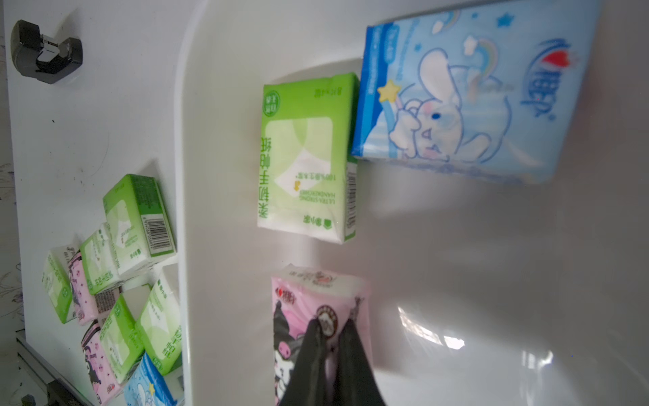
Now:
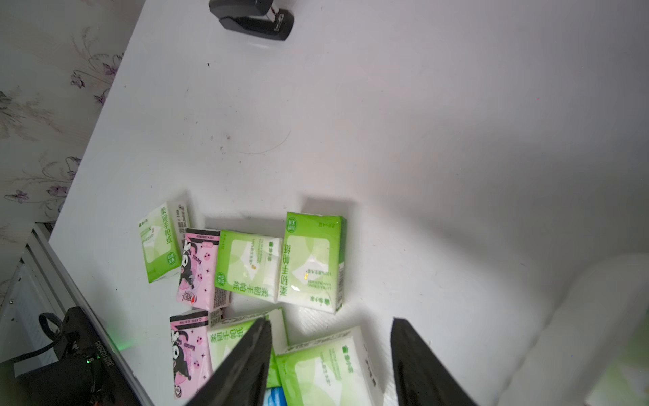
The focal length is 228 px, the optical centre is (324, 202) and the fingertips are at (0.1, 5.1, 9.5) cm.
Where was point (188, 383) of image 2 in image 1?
[101, 387]
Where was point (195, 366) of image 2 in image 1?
[100, 369]
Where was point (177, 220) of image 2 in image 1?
[66, 260]
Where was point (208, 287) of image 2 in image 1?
[87, 298]
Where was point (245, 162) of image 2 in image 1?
[95, 181]
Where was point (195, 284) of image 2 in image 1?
[80, 301]
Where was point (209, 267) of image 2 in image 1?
[82, 281]
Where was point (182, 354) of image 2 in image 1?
[91, 365]
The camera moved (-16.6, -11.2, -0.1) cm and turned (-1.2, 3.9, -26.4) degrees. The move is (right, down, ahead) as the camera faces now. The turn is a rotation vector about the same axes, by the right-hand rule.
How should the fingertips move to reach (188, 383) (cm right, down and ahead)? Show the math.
Match in image 1: (101, 387)
Lens distortion: small
With the camera's turn undone = (101, 387) rotated by (1.2, -3.9, 26.4) degrees = (7, 265)
Parallax in x = 7 - 188 = -181 px
Pixels from centre = 7 - 324 = -317 px
Depth = (focal length × move right - pixels from centre × move ahead) / parallax = (228 × (-16.6) - (-317) × (-0.1)) / (-181) = (-3784.8 - 31.7) / (-181) = -3816.5 / (-181) = 21.1 cm
Right of the camera ≈ -12.7 cm
Down from the camera ≈ 15.7 cm
From the fingertips = (right, down, depth) - fingertips = (-12.7, 15.7, 21.1) - (0.1, 5.1, 9.5) = (-12.8, 10.6, 11.6) cm
Is that point where the fingertips would close? no
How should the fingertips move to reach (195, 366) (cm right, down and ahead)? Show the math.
Match in image 1: (100, 369)
Lens distortion: small
With the camera's turn undone = (100, 369) rotated by (1.2, -3.9, 26.4) degrees = (15, 247)
Parallax in x = 15 - 195 = -180 px
Pixels from centre = 15 - 324 = -309 px
Depth = (focal length × move right - pixels from centre × move ahead) / parallax = (228 × (-16.6) - (-309) × (-0.1)) / (-180) = (-3784.8 - 30.9) / (-180) = -3815.7 / (-180) = 21.2 cm
Right of the camera ≈ -12.0 cm
Down from the camera ≈ 14.3 cm
From the fingertips = (right, down, depth) - fingertips = (-12.0, 14.3, 21.2) - (0.1, 5.1, 9.5) = (-12.1, 9.2, 11.7) cm
Is that point where the fingertips would close? no
